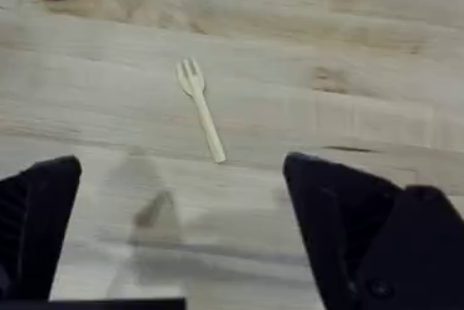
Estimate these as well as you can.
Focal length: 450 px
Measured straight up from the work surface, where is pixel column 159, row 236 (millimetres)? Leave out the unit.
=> 0
